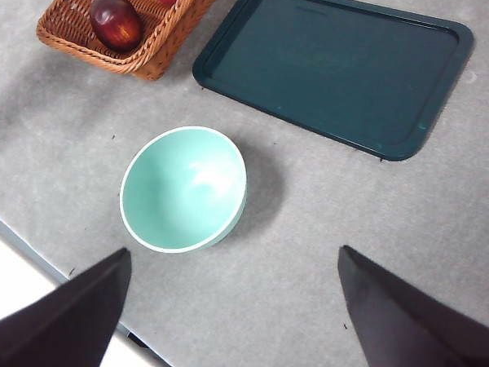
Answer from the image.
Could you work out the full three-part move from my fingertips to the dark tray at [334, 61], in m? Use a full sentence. Relative to the gripper's fingertips, the dark tray at [334, 61] is positioned 0.107 metres right, 0.038 metres up and 0.307 metres forward.
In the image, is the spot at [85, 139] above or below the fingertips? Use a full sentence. The spot at [85, 139] appears above the fingertips in the image.
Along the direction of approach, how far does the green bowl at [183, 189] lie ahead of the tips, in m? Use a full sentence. Along the gripper's pointing direction, the green bowl at [183, 189] lies ahead of the fingertips by 0.245 metres.
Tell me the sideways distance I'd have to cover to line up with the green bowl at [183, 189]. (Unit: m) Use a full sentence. To line the gripper up with the green bowl at [183, 189], it needs to move 0.053 metres left.
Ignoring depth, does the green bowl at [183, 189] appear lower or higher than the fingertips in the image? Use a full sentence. The green bowl at [183, 189] is higher in the image.
